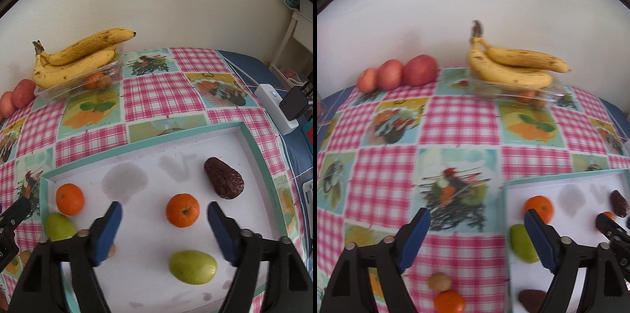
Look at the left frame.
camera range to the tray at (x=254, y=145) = 16.4 cm
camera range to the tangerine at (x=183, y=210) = 13.4 cm
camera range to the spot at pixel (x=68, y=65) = 20.9 cm
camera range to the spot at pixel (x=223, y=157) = 18.4 cm
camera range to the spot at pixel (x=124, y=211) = 16.1 cm
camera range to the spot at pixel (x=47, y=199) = 15.3 cm
